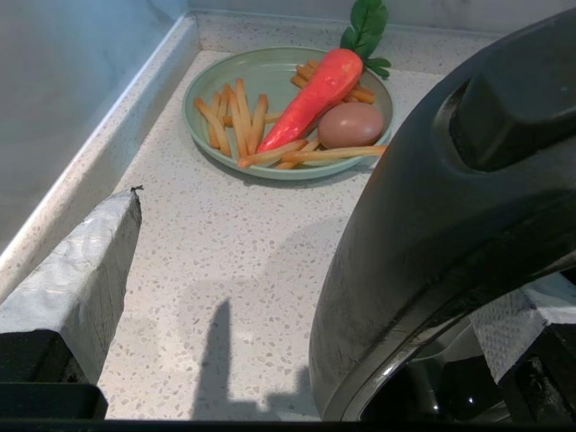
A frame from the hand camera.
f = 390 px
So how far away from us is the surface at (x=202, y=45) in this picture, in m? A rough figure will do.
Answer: 0.48
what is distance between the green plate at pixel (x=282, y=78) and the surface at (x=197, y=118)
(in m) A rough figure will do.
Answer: 0.11
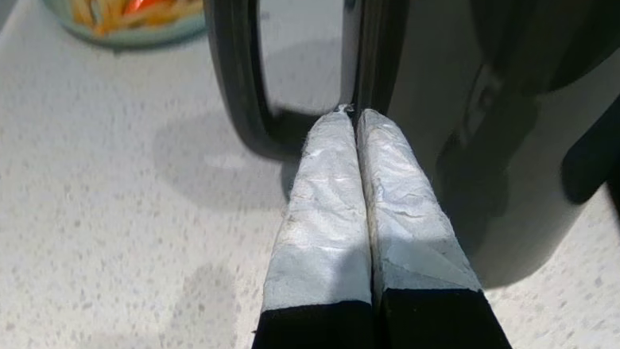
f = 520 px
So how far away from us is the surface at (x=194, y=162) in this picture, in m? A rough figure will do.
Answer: 0.35
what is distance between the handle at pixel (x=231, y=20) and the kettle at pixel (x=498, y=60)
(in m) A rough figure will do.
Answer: 0.10
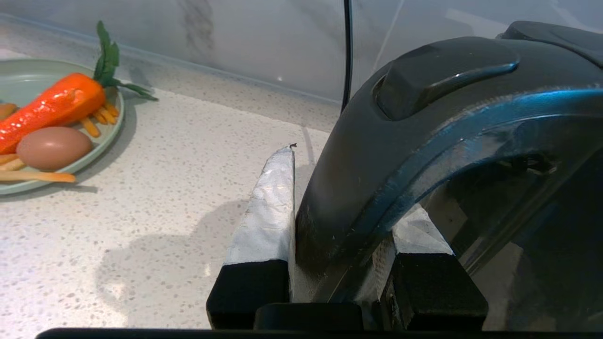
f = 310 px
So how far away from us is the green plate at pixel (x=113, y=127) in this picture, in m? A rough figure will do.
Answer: 0.33
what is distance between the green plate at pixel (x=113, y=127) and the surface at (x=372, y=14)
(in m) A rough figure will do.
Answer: 0.30
